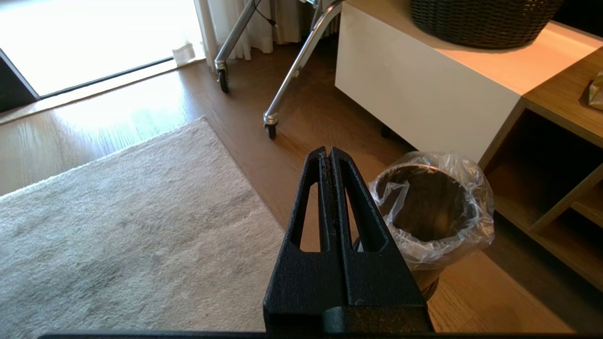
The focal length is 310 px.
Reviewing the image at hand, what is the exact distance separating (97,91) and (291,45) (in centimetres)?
96.1

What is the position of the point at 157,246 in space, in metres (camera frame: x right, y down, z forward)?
(-0.413, 0.199, 0.864)

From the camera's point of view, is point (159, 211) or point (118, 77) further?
point (118, 77)

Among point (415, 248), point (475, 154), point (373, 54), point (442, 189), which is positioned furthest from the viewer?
point (373, 54)

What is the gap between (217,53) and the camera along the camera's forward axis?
1.434m

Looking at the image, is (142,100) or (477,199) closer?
(477,199)

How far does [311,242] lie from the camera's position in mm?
845

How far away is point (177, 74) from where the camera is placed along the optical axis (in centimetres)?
144.9

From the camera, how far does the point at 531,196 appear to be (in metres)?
0.802

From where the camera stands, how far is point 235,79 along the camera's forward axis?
1.415m

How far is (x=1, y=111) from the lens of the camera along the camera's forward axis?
127.3 centimetres

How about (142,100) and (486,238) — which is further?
(142,100)

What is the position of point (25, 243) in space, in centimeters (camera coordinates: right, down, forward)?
(-79.8, 19.3, 87.3)

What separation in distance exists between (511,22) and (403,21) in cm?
26.1

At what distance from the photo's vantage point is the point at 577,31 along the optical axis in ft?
2.569

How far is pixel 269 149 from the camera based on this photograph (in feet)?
3.668

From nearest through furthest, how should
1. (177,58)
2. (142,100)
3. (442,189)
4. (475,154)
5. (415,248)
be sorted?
(415,248), (442,189), (475,154), (142,100), (177,58)

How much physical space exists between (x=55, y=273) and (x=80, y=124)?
66.4cm

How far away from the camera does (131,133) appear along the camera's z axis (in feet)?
3.862

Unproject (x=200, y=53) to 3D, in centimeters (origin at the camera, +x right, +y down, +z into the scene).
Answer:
(-51.0, -61.4, 152.0)

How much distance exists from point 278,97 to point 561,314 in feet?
3.182

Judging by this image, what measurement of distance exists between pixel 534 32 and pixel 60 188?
4.679 ft

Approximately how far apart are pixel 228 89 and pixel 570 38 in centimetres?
115.4
